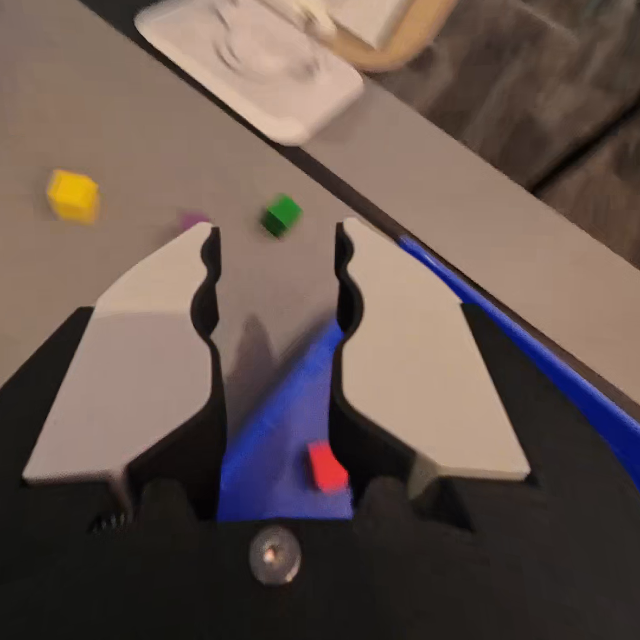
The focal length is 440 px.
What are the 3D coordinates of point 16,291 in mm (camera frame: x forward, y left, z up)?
(302, 224, 23)

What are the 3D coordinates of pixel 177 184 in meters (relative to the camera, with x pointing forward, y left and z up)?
(0.370, 0.131, 0.126)

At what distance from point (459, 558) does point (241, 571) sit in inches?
0.98

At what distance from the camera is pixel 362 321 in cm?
9.2

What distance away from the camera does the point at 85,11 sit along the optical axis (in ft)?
1.31

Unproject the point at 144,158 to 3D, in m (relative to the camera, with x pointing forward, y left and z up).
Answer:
(0.368, 0.163, 0.151)

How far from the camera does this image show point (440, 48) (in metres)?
1.79

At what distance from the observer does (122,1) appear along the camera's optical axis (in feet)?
1.38

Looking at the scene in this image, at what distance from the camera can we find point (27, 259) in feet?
1.02

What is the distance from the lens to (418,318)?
9.4cm

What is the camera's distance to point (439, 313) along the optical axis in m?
0.10

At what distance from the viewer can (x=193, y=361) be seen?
0.267 feet

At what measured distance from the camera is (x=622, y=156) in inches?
73.42
